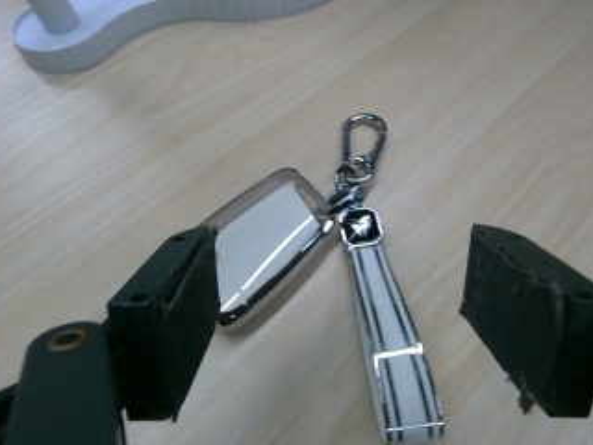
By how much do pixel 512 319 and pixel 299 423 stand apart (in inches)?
3.50

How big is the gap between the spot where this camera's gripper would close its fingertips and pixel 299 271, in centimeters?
5.9

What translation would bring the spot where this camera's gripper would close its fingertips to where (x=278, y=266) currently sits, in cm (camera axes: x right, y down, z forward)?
(-2.1, 0.9, 4.5)

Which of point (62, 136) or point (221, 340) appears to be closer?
point (221, 340)

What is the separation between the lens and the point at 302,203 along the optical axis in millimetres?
173

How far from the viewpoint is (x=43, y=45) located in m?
0.236

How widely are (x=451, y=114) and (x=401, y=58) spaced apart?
0.169 ft

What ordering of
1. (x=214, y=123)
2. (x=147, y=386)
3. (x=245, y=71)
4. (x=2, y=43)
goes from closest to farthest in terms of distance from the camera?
1. (x=147, y=386)
2. (x=214, y=123)
3. (x=245, y=71)
4. (x=2, y=43)

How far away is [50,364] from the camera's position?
0.198 feet

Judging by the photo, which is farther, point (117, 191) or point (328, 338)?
point (117, 191)

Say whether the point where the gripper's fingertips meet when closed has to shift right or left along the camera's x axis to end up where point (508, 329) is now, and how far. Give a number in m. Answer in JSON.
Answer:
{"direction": "right", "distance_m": 0.030}

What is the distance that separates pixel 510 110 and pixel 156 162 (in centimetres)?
18.8

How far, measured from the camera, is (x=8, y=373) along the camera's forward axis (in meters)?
0.155

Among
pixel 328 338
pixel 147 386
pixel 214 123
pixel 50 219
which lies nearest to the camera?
pixel 147 386

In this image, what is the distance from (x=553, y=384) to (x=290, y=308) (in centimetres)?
10.4

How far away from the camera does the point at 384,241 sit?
174mm

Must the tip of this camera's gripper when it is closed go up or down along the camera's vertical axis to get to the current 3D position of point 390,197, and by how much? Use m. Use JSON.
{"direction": "up", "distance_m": 0.019}

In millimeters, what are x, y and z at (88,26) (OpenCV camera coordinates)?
(-125, -117, 244)

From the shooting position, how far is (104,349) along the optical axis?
6.3 cm

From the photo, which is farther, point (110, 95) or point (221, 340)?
point (110, 95)

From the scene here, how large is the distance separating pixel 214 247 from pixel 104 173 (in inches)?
5.07

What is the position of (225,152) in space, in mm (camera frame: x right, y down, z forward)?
(-36, -35, 205)

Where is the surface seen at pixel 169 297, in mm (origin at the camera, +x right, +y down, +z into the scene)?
(-23, 14, 75)

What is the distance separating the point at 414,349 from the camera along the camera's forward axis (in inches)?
5.13

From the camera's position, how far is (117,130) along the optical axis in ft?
0.713

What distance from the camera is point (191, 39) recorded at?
0.255 metres

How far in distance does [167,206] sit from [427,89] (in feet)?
0.499
